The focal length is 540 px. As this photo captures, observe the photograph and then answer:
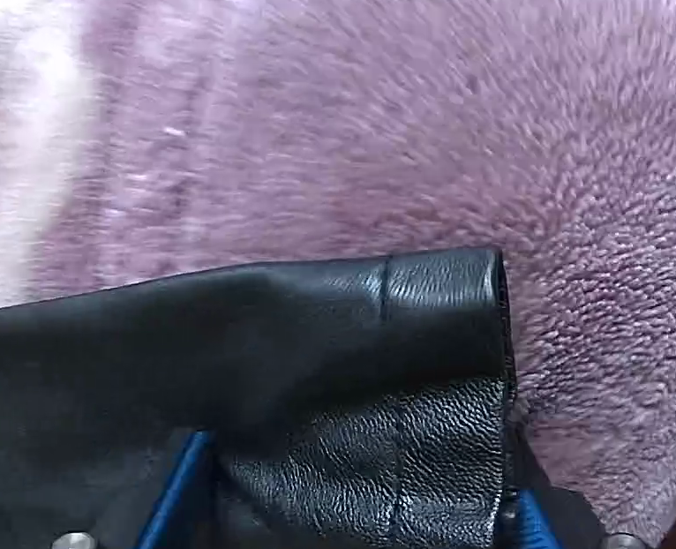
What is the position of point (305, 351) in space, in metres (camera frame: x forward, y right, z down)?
(0.096, -0.006, 0.014)

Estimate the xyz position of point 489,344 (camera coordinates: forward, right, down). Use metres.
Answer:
(0.088, 0.026, 0.012)

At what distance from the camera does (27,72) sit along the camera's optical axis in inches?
5.08

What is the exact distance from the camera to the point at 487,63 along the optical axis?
105 mm

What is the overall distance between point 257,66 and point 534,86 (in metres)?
0.061

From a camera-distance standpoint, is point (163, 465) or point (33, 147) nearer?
point (163, 465)

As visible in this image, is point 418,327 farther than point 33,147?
No

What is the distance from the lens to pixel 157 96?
11.8 centimetres

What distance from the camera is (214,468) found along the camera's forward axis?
103 mm

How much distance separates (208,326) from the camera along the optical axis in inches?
4.00

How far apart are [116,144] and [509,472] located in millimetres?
114

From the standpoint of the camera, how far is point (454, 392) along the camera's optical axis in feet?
0.300

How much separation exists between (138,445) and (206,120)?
75mm

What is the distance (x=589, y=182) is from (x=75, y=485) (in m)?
0.139

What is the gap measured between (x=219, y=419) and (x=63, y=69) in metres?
0.102

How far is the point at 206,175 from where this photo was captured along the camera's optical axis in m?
0.115

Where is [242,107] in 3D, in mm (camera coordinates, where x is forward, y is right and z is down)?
(115, -21, -37)

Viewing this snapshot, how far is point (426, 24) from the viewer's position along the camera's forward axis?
0.108 meters

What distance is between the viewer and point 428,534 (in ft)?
0.287

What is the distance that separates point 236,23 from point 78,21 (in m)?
0.051
